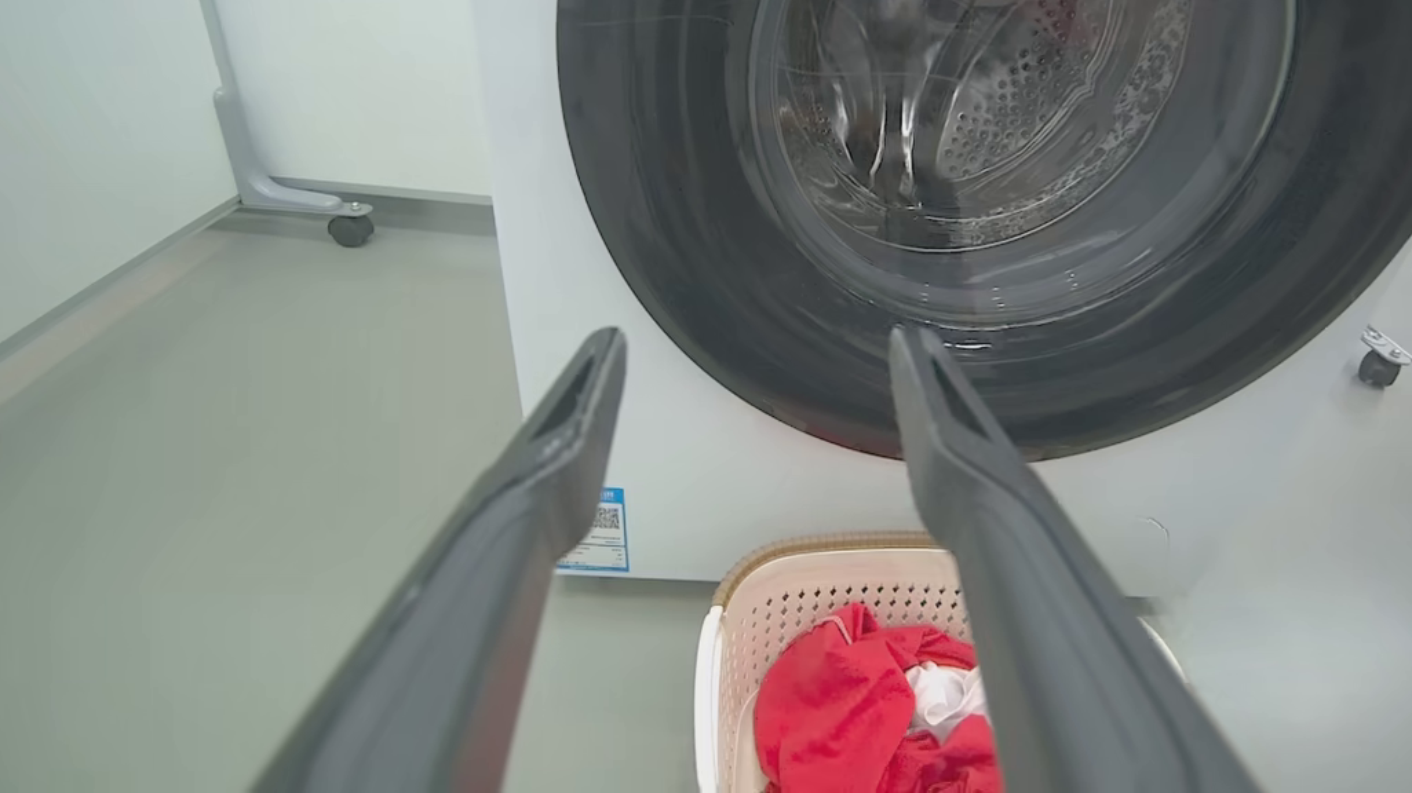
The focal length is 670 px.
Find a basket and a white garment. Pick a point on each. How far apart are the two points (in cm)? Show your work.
Basket: at (890, 570), depth ≈ 52.3 cm
White garment: at (945, 687), depth ≈ 49.0 cm
Offset across the image ≈ 8.3 cm
Depth offset = 52.3 - 49.0 = 3.3 cm
Total distance = √(offset across the image² + depth offset²) = √(8.3² + 3.3²) = 8.9 cm
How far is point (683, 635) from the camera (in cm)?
60.2
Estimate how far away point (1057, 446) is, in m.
0.467
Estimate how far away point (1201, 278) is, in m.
0.423
